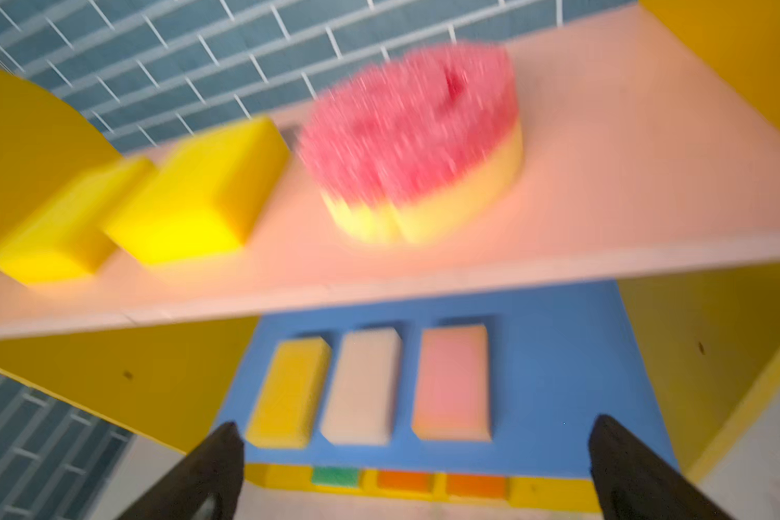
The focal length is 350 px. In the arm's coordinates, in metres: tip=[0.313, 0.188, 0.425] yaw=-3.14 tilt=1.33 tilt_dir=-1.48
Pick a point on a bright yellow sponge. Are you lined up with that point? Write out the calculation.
Bright yellow sponge: pixel (57, 246)
Spot straight below the gripper: (416, 448)
Offset right in the image ≈ -0.207 m
Offset up in the image ≈ 0.114 m
Image right, in the arm's axes = (cos(yaw), sin(yaw)) = (cos(-3.14), sin(-3.14)) = (-1.000, -0.002)
Image up, in the arm's axes = (-sin(yaw), cos(yaw)) = (0.002, -1.000)
Move = offset right × image right + offset up × image up = -0.207 × (-1.000, -0.002) + 0.114 × (0.002, -1.000) = (0.207, -0.114) m
New position = tip + move = (0.313, 0.188) + (0.207, -0.114) = (0.520, 0.074) m
Length of the move = √(0.207² + (-0.114)²) = 0.236 m
Lined up (within 0.02 m)? 0.236 ≥ 0.02, so no
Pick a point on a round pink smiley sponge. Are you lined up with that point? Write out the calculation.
Round pink smiley sponge: pixel (411, 149)
Spot straight below the gripper: (416, 448)
Offset right in the image ≈ 0.012 m
Offset up in the image ≈ 0.084 m
Image right, in the arm's axes = (cos(yaw), sin(yaw)) = (cos(-3.14), sin(-3.14)) = (-1.000, -0.002)
Image up, in the arm's axes = (-sin(yaw), cos(yaw)) = (0.002, -1.000)
Move = offset right × image right + offset up × image up = 0.012 × (-1.000, -0.002) + 0.084 × (0.002, -1.000) = (-0.012, -0.084) m
New position = tip + move = (0.313, 0.188) + (-0.012, -0.084) = (0.301, 0.104) m
Length of the move = √((-0.012)² + (-0.084)²) = 0.085 m
Lined up (within 0.02 m)? 0.085 ≥ 0.02, so no
